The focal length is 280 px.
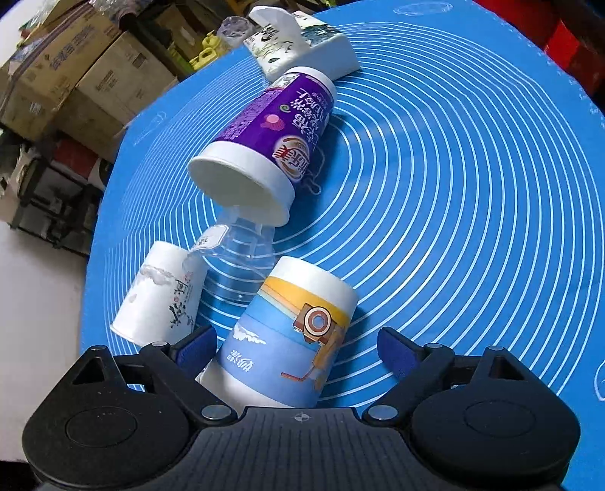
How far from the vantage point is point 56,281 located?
92.5 centimetres

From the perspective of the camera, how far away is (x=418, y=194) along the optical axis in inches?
6.94

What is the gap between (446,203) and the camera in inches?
6.54

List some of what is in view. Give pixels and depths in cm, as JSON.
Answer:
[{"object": "blue-and-orange paper cup", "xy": [287, 336], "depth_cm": 11.6}]

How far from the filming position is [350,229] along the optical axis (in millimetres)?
190

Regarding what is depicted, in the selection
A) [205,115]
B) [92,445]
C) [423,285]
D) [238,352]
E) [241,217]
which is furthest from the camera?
[205,115]

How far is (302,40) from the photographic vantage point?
0.202 meters

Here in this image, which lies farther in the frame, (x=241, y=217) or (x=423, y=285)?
(x=241, y=217)

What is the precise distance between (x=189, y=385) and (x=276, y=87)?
0.202 meters

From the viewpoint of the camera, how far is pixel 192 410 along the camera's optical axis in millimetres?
57

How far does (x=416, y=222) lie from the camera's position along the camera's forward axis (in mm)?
171

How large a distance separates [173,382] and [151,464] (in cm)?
3.3

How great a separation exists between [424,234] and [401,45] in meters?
0.235

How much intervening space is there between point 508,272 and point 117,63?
45.34 inches

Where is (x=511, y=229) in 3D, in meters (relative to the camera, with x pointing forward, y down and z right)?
(0.142, -0.023, 0.134)

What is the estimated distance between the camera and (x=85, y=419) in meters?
0.042

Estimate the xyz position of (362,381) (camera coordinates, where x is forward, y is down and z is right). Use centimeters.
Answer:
(15.6, 6.9, 3.7)

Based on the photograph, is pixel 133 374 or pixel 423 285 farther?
pixel 423 285
